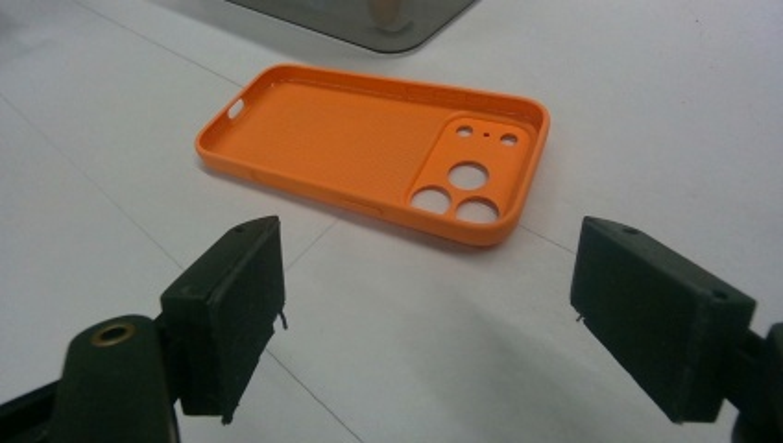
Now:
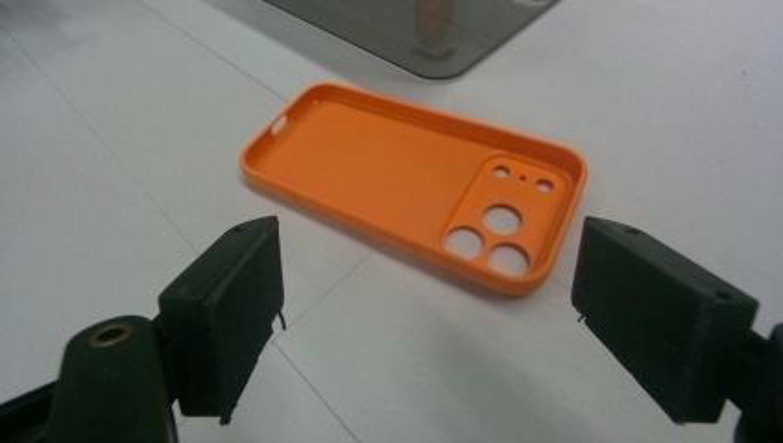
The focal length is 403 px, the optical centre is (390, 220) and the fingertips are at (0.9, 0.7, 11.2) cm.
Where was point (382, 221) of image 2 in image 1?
[345, 189]
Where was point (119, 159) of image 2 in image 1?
[69, 157]
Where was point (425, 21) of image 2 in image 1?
[378, 2]
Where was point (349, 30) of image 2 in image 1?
[303, 15]
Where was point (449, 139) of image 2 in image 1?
[410, 106]
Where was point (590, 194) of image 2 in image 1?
[553, 143]
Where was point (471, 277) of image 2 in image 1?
[440, 233]
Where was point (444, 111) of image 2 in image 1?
[402, 78]
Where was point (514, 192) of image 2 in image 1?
[478, 149]
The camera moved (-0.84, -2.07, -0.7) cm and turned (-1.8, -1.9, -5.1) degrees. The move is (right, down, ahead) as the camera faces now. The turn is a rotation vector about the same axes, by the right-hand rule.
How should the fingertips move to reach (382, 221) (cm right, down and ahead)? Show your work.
Same point in image 1: (345, 189)
Lens distortion: small
Corrected for the turn = (345, 189) rotated by (1.8, 1.9, 5.1) degrees = (362, 173)
Disparity in y = 173 - 221 = -48 px
Pixels from centre = 173 - 220 = -47 px
Depth = (focal length · move down - pixels from centre · move ahead) / disparity = (403 · (-2.07) - (-47) · (-0.7)) / (-48) = (-834.21 - 32.9) / (-48) = -867.11 / (-48) = 18.1 cm
Right of the camera = (x - centre x) · depth / focal length = (382 - 390) · 18.1 / 403 = -0.4 cm
Down from the camera = (y - centre y) · depth / focal length = (221 - 220) · 18.1 / 403 = 0.0 cm
From the fingertips = (right, down, depth) - fingertips = (-0.4, 0.0, 18.1) - (0.9, 0.7, 11.2) = (-1.3, -0.7, 6.9) cm
Between the fingers? no
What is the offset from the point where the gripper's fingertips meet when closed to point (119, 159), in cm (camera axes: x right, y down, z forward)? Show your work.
Same point in image 1: (69, 157)
Lens distortion: small
Corrected for the turn = (69, 157) rotated by (1.8, 1.9, 5.1) degrees = (96, 118)
Disparity in y = 118 - 159 = -41 px
Pixels from centre = 118 - 220 = -102 px
Depth = (focal length · move down - pixels from centre · move ahead) / disparity = (403 · (-2.07) - (-102) · (-0.7)) / (-41) = (-834.21 - 71.4) / (-41) = -905.61 / (-41) = 22.1 cm
Right of the camera ≈ -15.1 cm
Down from the camera ≈ -3.4 cm
From the fingertips = (right, down, depth) - fingertips = (-15.1, -3.4, 22.1) - (0.9, 0.7, 11.2) = (-16.0, -4.1, 10.9) cm
Between the fingers? no
